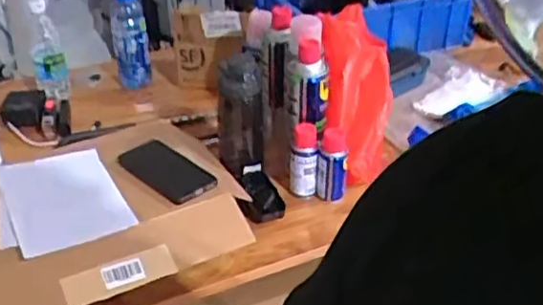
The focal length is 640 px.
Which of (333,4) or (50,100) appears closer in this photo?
(50,100)

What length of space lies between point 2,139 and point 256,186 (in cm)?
44.6

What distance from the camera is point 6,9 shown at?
173.9 centimetres

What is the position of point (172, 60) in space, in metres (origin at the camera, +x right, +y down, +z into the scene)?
(-0.221, -0.205, 1.430)

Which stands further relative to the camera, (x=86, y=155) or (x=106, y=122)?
(x=106, y=122)

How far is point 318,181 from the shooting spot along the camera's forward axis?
1015mm

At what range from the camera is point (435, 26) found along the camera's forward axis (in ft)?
4.477

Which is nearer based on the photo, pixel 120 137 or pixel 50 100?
pixel 120 137

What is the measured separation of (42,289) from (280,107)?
17.89 inches

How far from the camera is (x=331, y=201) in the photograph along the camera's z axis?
1.025 meters

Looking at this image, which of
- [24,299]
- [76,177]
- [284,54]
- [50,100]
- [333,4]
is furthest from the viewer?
[333,4]

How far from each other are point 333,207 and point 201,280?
245mm

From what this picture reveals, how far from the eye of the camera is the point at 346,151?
998 millimetres

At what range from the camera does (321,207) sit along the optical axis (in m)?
1.014

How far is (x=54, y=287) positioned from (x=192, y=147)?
1.088 ft

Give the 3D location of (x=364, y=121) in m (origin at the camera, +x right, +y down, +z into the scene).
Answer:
(0.148, -0.048, 1.024)

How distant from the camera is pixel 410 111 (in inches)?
49.01

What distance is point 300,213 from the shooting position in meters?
1.007

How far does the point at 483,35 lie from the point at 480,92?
0.359 m

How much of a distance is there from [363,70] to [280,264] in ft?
1.128

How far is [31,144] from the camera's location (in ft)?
3.643

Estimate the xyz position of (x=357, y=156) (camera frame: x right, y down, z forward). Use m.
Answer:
(0.137, 0.006, 1.032)

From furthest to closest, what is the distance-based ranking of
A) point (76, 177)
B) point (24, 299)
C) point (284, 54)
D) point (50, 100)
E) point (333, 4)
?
point (333, 4), point (50, 100), point (284, 54), point (76, 177), point (24, 299)
